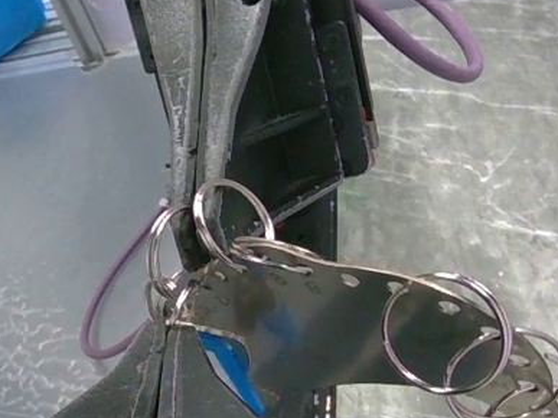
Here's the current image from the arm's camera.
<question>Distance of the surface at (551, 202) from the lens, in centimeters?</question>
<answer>approx. 50.9 cm</answer>
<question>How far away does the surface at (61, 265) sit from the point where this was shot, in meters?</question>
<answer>approx. 0.555 m</answer>
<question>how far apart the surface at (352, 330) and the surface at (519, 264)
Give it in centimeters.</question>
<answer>approx. 33.9 cm</answer>
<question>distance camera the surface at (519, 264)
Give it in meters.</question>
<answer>approx. 0.477 m</answer>
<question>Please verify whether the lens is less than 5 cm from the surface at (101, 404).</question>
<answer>no</answer>
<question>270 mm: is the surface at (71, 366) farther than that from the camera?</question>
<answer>yes</answer>
